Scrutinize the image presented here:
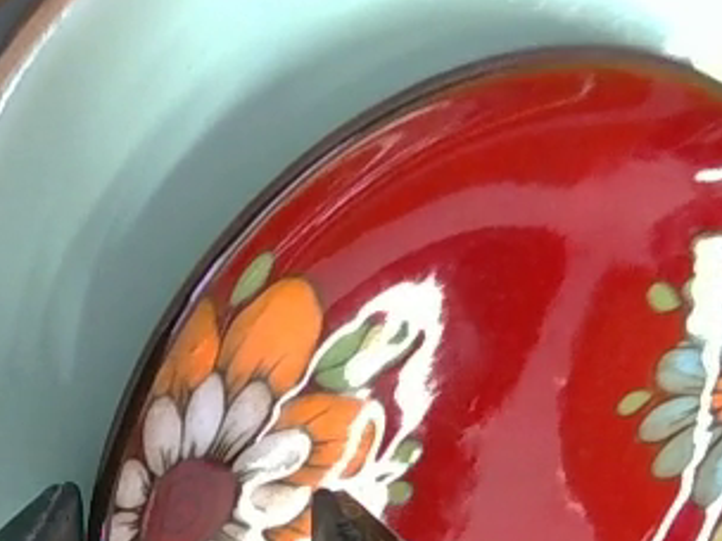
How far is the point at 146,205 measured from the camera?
0.126m

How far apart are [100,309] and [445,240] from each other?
6.1 cm

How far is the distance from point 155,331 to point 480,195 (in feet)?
0.194

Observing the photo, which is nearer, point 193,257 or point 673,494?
point 193,257

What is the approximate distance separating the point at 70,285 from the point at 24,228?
0.010m

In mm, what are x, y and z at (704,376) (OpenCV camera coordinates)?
(68, 22, 197)

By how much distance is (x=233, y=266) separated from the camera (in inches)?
5.25

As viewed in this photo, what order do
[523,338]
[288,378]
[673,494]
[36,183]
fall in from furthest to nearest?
[673,494] > [523,338] > [288,378] > [36,183]

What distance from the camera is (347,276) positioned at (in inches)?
5.99

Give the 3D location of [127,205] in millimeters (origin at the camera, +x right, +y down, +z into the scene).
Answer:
(-32, -9, 125)

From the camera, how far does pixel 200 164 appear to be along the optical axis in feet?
0.422

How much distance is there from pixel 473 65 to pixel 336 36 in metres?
0.023

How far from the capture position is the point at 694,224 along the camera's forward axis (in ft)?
0.596

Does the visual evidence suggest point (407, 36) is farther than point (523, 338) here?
No

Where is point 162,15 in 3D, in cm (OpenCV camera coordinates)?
(-2.6, -3.3, 12.1)

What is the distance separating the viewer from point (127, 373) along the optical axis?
131mm

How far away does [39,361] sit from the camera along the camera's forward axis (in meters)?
0.125

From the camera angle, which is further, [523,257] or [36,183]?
[523,257]

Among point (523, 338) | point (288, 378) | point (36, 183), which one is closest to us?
point (36, 183)

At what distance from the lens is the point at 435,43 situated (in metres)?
0.141

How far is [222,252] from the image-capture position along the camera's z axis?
0.131 metres

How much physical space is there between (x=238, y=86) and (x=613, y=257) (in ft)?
0.274

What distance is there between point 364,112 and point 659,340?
86 millimetres
